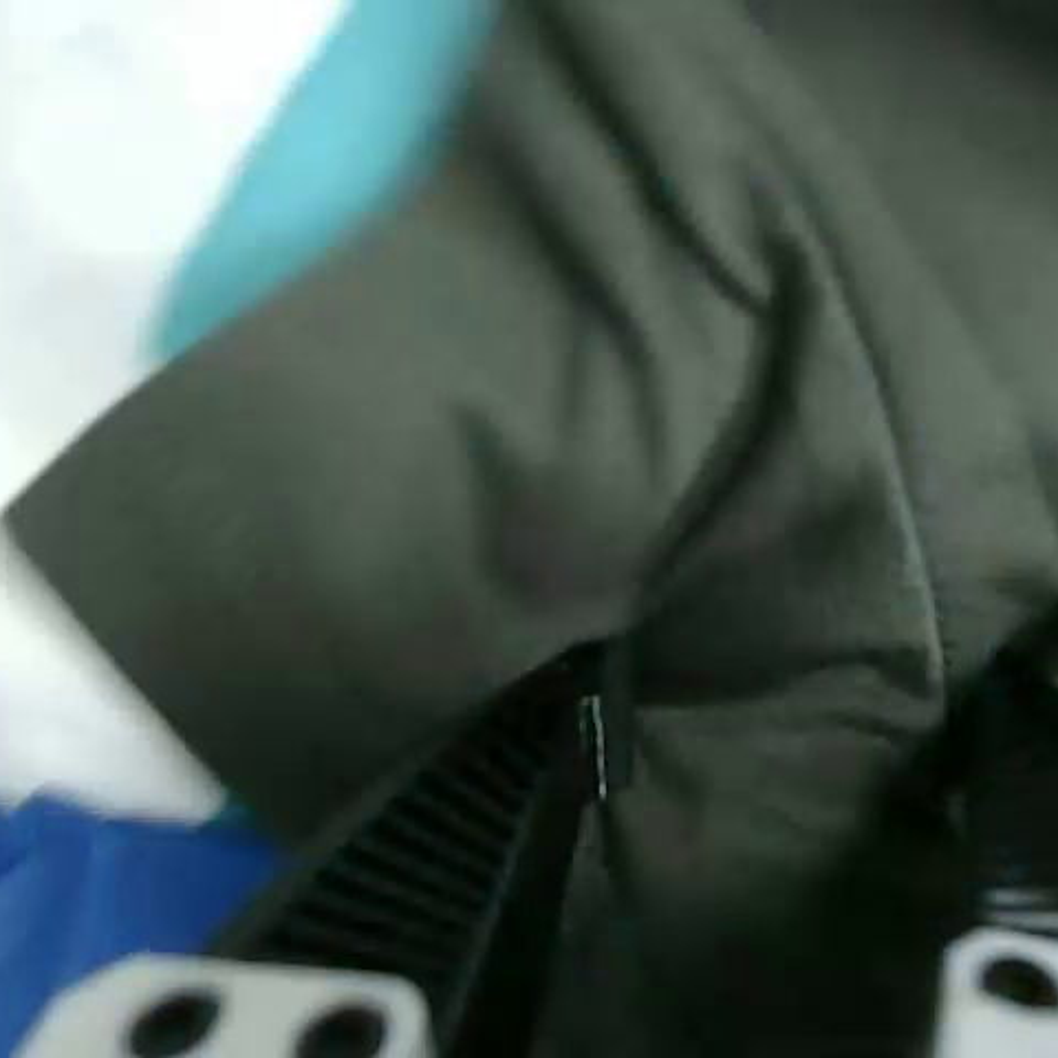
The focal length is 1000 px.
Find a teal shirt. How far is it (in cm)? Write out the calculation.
Location: (329, 179)
Opposite edges: (261, 137), (372, 208)
Span in the image = √((372 - 261)² + (208 - 137)²) = 132 px
True span ≈ 1.4 cm
Distance from the camera = focal length · true span / span in the image = 1000 · 1.4 / 132 = 10.6 cm
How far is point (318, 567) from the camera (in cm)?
12.8
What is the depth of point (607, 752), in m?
0.125
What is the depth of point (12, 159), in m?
0.119
